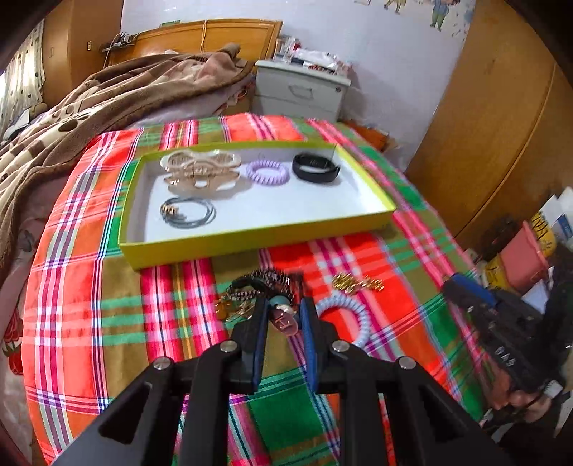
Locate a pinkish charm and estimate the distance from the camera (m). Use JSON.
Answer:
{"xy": [285, 322], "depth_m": 0.122}

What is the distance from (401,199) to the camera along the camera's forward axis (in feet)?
1.01

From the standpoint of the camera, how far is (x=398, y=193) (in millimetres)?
315

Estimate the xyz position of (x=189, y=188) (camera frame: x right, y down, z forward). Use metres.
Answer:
(-0.099, -0.062, 0.214)

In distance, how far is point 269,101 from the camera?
0.81m

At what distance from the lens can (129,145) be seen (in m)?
0.27

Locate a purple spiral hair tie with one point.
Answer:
[268, 171]

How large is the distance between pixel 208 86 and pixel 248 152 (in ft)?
1.68

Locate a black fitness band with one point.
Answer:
(315, 167)

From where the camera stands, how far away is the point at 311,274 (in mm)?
197

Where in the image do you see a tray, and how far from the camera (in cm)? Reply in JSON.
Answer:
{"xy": [258, 243], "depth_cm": 19.0}

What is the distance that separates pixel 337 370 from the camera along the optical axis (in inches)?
2.77

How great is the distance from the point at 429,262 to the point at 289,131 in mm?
314

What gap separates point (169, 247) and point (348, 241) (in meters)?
0.18

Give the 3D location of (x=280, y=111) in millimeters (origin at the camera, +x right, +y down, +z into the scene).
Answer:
(-11, -592, 839)

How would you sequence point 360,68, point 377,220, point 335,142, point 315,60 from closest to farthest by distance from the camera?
point 377,220 < point 335,142 < point 315,60 < point 360,68

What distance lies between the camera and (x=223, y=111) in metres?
0.70

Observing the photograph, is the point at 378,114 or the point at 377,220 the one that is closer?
the point at 377,220

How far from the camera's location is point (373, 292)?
0.20 meters

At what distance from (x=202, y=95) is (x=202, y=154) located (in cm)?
49.5

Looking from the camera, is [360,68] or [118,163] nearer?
[118,163]
